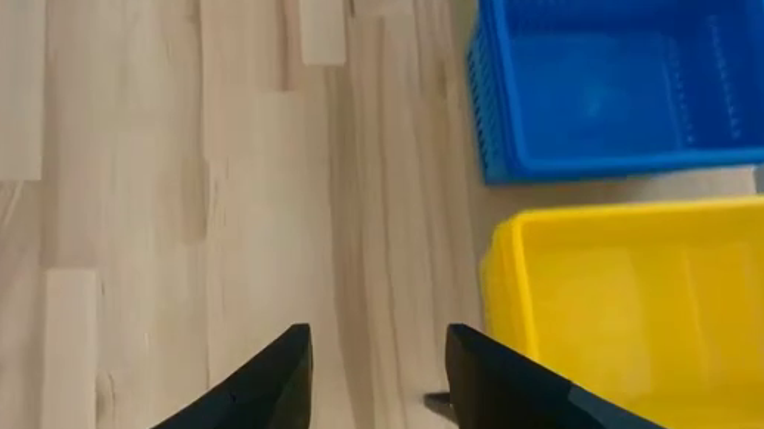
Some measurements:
Query: by how far is the blue basket near (x=630, y=80) above or below the gripper axis in the wrist cam image
Give it in centimetres. No need to be exact.
Result: 6 up
Query: Tell me whether the blue basket near (x=630, y=80) is left or right of the end effector.
Result: right
Query: Are my fingertips within 60 centimeters of the yellow basket near (x=649, y=295)? Reply YES or NO.
Result: YES
Query: How far past the fingertips, in the pointing direction, is the blue basket near (x=630, y=80), in centimetres? No need to be exact.
Result: 28
